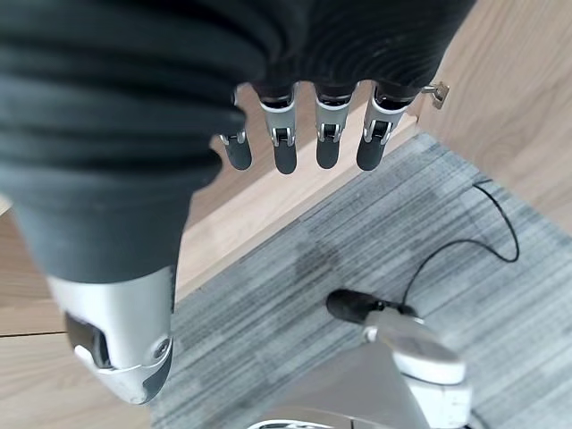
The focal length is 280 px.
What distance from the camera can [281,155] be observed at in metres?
0.17

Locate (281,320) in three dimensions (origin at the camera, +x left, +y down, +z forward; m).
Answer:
(-0.018, 0.212, 0.642)

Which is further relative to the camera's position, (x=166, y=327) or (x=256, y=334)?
(x=256, y=334)

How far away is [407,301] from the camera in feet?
1.96

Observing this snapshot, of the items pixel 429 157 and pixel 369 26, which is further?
pixel 429 157

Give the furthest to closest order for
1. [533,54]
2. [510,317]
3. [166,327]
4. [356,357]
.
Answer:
[510,317], [533,54], [356,357], [166,327]

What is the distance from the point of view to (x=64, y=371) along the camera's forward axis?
0.48 meters

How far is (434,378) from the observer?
0.980 feet

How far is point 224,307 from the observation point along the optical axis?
2.228 feet

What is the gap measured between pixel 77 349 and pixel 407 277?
63.6cm

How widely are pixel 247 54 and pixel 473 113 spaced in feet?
1.88

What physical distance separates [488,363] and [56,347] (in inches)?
31.22

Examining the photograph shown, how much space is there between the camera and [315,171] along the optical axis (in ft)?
2.07

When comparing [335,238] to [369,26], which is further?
[335,238]

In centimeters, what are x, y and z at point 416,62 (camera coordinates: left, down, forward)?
(-4.1, -4.7, 8.0)

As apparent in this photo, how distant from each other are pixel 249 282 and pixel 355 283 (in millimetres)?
245

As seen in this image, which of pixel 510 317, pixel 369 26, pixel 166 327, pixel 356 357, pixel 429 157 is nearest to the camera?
pixel 369 26

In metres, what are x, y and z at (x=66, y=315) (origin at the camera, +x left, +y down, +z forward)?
(0.050, 0.022, 0.068)

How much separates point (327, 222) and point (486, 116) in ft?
1.14

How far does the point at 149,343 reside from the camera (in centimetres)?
7.8

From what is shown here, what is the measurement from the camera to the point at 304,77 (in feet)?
0.26

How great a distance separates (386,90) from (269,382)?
640 mm

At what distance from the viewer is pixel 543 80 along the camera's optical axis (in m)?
0.36
